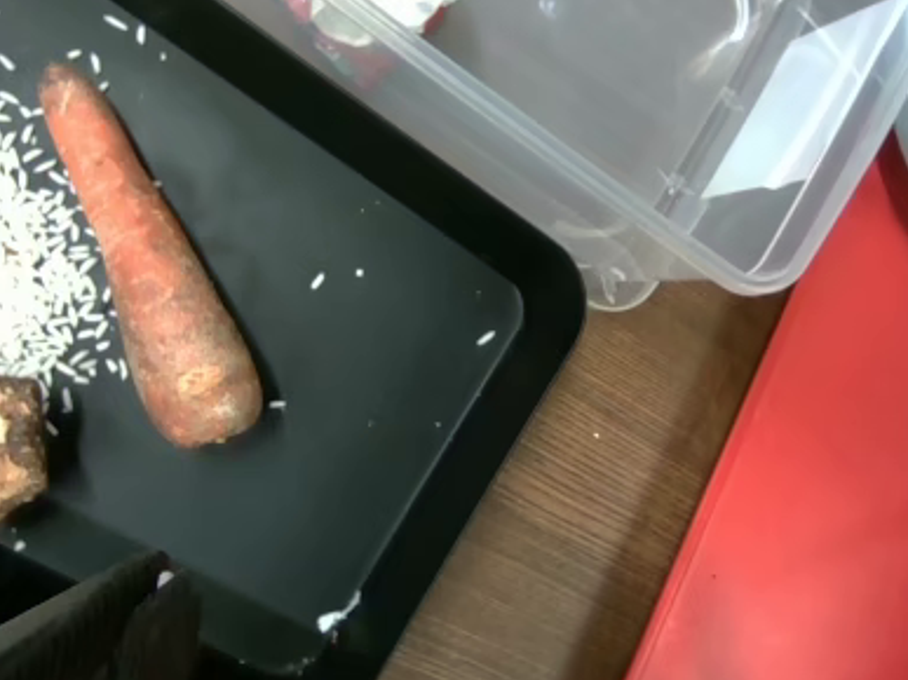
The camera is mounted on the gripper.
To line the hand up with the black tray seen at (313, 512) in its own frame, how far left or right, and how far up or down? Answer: It's 8.6 centimetres to the left and 10.8 centimetres down in the gripper's frame.
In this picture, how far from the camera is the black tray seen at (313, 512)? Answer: Roughly 27.2 centimetres from the viewpoint.
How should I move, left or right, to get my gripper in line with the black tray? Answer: Left, that's it.
